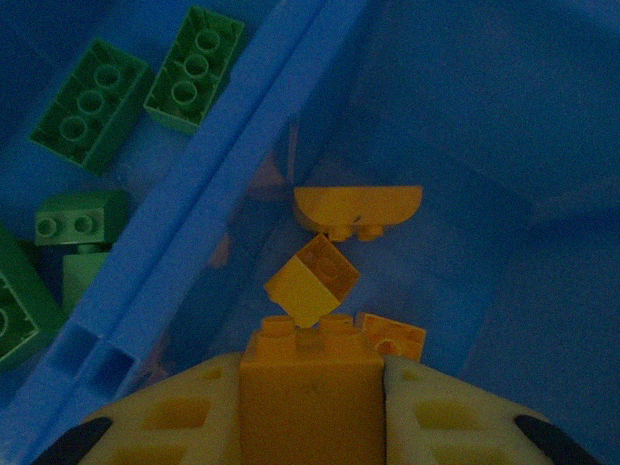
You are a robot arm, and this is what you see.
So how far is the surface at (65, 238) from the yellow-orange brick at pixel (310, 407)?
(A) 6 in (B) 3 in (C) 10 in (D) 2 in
A
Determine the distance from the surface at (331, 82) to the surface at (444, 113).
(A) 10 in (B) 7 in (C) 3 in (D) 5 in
C
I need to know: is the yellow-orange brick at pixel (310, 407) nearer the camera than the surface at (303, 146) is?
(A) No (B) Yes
B
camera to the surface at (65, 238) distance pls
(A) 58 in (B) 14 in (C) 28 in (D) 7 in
D
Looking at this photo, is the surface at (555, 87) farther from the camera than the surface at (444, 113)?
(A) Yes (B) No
B
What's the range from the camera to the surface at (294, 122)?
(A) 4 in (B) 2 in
A
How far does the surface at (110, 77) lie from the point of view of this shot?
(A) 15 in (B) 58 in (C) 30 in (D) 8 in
D
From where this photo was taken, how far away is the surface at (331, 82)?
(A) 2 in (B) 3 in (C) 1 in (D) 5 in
D
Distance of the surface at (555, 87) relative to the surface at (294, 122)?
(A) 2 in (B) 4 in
B
